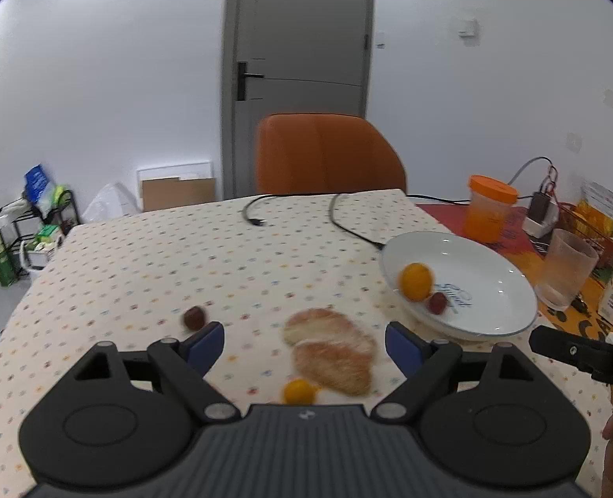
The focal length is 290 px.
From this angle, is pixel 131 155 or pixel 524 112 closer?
pixel 524 112

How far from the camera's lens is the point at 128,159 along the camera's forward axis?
1.40 meters

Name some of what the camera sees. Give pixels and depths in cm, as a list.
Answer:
- small yellow fruit (298, 391): 19.0 cm
- small red fruit (438, 301): 28.4 cm
- dark brown fruit (194, 317): 25.1 cm
- white plate (494, 277): 33.4 cm
- orange-lidded jar (491, 208): 43.5 cm
- orange chair (329, 155): 74.1 cm

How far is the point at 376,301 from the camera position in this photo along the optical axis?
0.31 m

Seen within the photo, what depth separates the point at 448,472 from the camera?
38mm

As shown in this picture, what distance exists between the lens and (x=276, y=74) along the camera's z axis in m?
1.42

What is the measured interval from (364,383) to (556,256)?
321 millimetres

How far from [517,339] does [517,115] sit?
0.83m

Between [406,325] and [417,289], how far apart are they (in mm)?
41

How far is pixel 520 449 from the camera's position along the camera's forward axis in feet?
0.12

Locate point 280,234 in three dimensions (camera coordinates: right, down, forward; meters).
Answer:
(-0.038, -0.021, 0.430)

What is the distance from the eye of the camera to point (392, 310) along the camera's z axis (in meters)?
0.30

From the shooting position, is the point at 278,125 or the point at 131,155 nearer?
the point at 278,125

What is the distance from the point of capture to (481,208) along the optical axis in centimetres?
44.9

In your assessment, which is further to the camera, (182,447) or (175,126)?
(175,126)

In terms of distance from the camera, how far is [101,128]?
1.26 metres

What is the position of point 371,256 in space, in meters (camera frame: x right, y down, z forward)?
(0.089, 0.010, 0.393)

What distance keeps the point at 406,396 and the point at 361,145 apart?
2.556 ft
